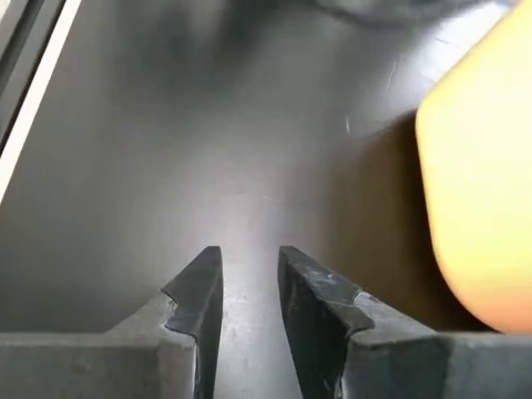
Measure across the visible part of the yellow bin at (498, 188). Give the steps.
Actual span ≈ 15.0 cm
Edges: (489, 31), (489, 325)
Span in the image = 325 - 31 = 294 px
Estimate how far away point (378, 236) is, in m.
0.191
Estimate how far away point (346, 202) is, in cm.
19.4
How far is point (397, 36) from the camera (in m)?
0.270
